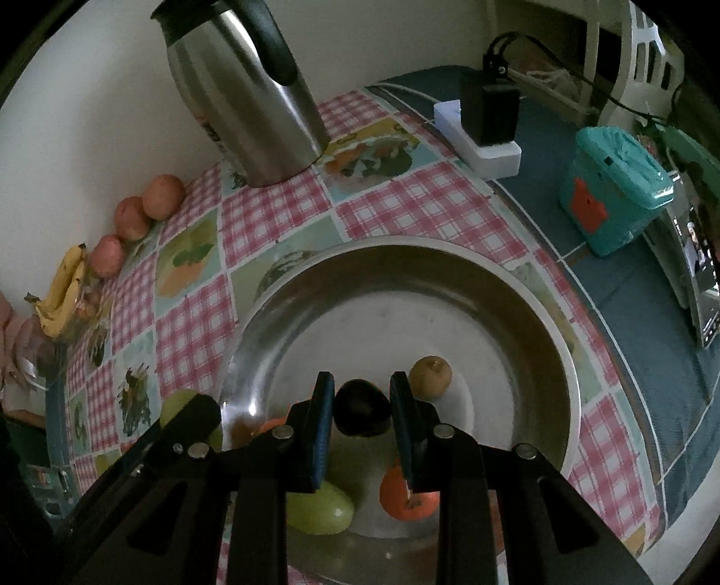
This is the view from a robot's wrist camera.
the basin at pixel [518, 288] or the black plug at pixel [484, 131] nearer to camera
the basin

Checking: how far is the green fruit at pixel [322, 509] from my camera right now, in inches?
roughly 5.0in

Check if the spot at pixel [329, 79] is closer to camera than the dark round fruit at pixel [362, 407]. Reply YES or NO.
NO

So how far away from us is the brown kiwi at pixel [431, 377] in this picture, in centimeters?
roughly 14.8cm

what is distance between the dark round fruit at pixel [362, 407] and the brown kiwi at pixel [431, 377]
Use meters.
roughly 0.054m

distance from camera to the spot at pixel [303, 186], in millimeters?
roughly 269mm

